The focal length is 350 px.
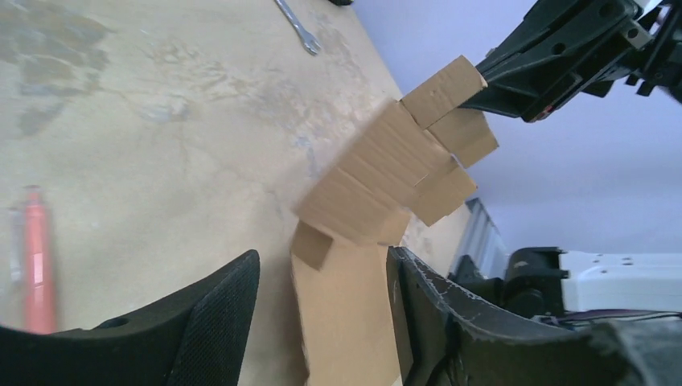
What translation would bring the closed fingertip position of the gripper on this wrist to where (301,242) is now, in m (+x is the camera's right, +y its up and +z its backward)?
(-0.023, -0.009, -0.097)

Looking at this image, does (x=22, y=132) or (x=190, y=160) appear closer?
(x=22, y=132)

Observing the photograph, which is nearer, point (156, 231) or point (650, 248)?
point (156, 231)

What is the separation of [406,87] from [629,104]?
383 mm

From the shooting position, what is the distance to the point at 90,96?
248 mm

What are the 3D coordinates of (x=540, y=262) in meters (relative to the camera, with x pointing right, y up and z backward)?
(0.247, -0.085, -0.437)

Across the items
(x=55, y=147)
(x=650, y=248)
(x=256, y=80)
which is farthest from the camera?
(x=650, y=248)

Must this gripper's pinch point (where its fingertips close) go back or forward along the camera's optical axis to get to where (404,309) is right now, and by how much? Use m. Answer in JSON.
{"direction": "back", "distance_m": 0.026}

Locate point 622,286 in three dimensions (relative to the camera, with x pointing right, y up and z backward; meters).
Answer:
(0.306, -0.101, -0.379)

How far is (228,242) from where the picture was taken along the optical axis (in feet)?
0.94

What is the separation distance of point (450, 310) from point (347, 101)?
0.47 meters

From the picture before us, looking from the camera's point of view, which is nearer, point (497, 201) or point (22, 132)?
point (22, 132)

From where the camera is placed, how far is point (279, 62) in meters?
0.43

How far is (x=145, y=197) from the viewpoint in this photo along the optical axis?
25.0cm

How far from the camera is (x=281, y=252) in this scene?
32.2cm

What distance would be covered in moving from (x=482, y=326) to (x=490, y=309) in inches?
0.70

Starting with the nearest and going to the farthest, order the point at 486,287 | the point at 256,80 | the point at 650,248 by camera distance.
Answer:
1. the point at 256,80
2. the point at 486,287
3. the point at 650,248

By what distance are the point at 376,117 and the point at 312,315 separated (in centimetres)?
16.3

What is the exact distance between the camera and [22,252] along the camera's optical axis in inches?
7.48

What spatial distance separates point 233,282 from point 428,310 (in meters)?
0.06

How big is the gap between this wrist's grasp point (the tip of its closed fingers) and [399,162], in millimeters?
79

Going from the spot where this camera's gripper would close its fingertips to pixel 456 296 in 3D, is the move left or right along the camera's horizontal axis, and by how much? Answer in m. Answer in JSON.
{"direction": "right", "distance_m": 0.038}

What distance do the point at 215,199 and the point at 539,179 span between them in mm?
627

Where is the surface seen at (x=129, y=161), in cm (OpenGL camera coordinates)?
(-15.9, 2.6, -25.2)

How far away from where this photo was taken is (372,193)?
0.678 ft

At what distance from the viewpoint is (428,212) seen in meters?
0.46

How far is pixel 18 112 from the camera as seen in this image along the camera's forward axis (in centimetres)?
21.3
